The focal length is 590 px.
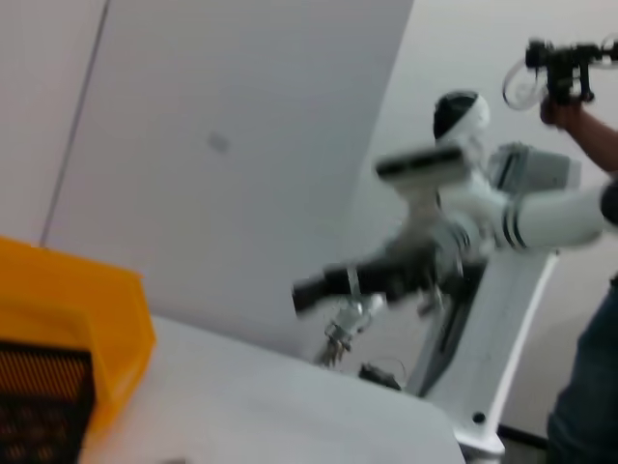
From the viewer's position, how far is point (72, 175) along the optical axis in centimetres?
80.7

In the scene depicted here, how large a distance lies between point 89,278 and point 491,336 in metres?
1.617

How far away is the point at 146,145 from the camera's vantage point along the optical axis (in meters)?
0.804

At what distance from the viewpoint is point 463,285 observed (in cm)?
197.0

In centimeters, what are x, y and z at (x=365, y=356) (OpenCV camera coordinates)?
(27.3, 52.8, 255.9)

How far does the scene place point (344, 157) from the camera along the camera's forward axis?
812mm

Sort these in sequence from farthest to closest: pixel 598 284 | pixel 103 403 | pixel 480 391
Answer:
pixel 598 284
pixel 480 391
pixel 103 403

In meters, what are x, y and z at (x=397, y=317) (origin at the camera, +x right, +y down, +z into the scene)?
(0.406, 0.356, 2.523)

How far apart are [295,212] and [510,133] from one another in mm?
1916

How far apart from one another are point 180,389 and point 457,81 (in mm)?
1969

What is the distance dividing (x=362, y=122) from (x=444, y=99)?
1.299 metres

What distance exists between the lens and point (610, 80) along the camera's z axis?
2622 millimetres

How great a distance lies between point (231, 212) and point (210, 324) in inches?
6.37

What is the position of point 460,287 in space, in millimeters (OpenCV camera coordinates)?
(528, 178, 1978)

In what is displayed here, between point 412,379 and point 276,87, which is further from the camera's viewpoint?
point 412,379

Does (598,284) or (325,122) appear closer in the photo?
(325,122)

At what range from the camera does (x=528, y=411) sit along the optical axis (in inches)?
121.67

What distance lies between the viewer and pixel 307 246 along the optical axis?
827 mm

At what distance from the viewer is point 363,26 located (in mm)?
788

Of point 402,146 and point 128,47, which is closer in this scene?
point 128,47

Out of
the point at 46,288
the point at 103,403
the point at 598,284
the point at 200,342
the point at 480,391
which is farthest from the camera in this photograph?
the point at 598,284

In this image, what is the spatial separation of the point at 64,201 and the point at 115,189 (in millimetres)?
71

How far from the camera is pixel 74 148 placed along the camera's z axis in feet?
2.633
